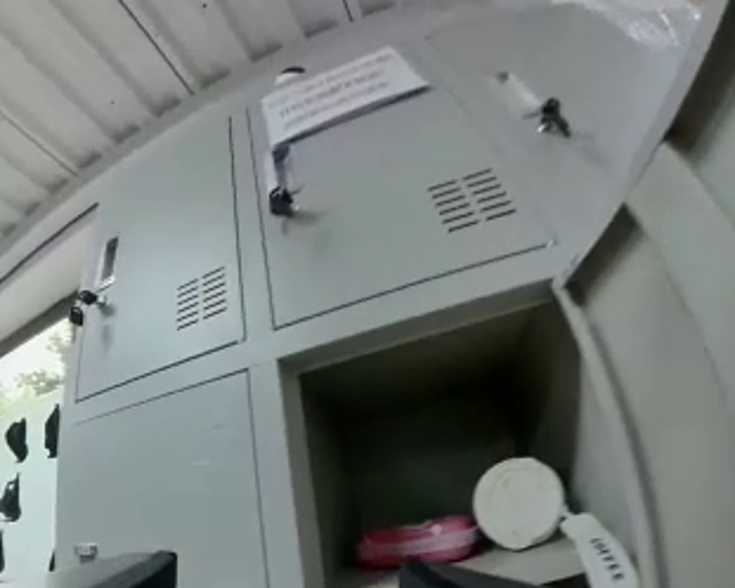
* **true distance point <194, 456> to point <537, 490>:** 13.1 inches
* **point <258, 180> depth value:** 17.4 inches
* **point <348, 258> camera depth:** 13.7 inches
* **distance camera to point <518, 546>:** 11.0 inches
